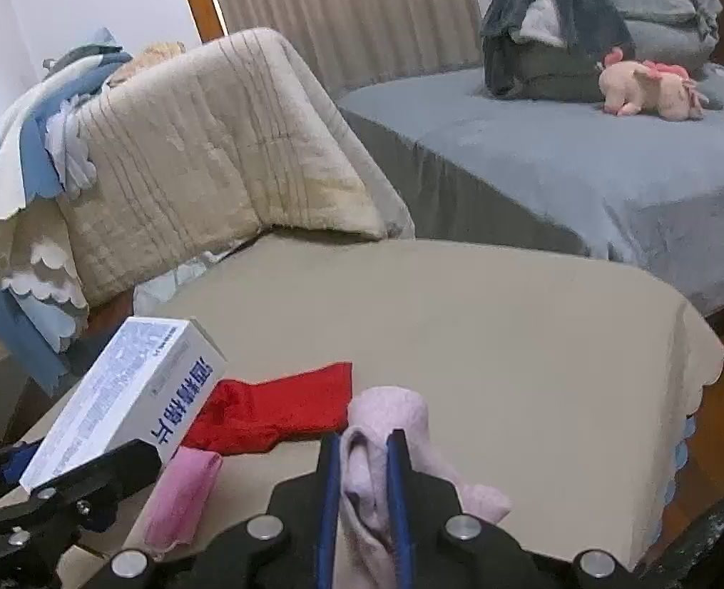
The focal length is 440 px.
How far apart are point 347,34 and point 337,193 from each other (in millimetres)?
2126

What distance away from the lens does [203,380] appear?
17.5cm

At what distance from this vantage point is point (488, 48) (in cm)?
126.9

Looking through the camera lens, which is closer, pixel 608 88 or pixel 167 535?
pixel 167 535

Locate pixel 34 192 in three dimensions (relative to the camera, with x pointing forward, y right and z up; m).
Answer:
(0.395, -0.379, 0.130)

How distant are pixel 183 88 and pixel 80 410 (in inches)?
17.79

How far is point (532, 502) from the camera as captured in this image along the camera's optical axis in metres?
0.223

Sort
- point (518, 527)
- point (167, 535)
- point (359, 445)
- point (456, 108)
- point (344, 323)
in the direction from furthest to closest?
point (456, 108) → point (344, 323) → point (167, 535) → point (518, 527) → point (359, 445)

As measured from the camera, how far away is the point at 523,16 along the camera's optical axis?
3.557 feet

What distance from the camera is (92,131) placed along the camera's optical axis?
0.458m

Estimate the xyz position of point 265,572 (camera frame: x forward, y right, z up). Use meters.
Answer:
(0.065, -0.017, -0.049)

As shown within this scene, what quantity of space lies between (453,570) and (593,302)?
0.336 m

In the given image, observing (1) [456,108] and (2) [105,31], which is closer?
(2) [105,31]

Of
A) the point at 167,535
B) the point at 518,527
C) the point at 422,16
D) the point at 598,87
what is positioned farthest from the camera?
the point at 422,16

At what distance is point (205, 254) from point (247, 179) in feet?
0.401

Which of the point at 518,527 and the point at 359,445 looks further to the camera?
the point at 518,527

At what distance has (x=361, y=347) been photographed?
380mm

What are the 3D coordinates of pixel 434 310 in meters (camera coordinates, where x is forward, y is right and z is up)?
(0.394, 0.065, -0.014)

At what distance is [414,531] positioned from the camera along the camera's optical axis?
0.076 meters

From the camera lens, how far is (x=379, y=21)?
215.6cm

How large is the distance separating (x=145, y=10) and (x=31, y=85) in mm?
763

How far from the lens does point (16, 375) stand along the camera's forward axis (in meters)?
1.221

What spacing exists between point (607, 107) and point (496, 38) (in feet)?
1.485
